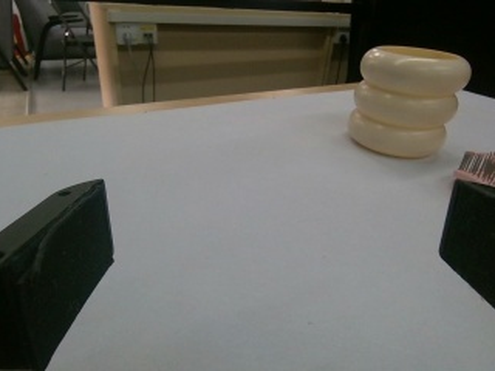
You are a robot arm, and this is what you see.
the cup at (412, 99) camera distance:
318 millimeters
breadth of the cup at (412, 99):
96 millimeters
